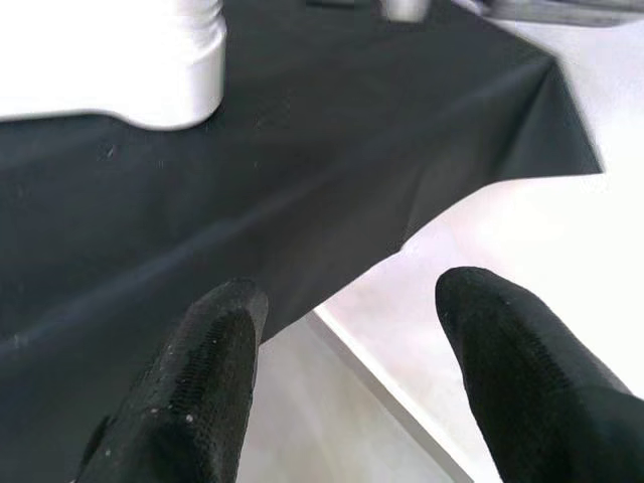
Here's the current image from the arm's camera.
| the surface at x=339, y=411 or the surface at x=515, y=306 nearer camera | surface at x=515, y=306 |
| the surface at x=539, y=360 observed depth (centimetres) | 6.4 |
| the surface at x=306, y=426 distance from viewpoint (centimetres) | 82.5 |
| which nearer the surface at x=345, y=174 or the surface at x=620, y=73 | surface at x=345, y=174 |
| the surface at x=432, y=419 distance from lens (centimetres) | 79.7 |
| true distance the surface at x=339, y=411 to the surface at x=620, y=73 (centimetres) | 74.4 |
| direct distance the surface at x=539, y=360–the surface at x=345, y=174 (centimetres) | 17.3 |
